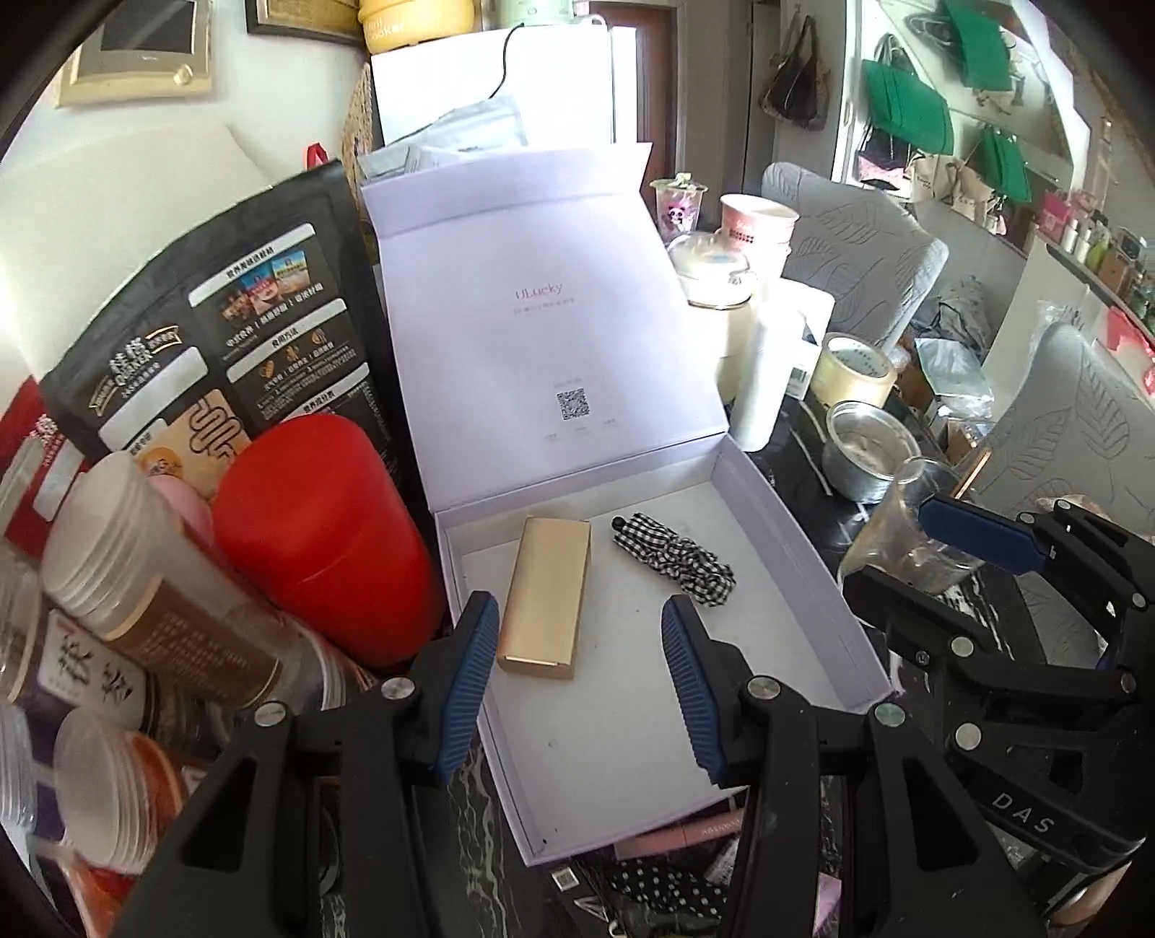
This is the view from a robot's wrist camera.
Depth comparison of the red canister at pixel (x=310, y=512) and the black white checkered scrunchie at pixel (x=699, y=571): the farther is the black white checkered scrunchie.
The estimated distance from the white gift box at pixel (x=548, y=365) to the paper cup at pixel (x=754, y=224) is 11.0in.
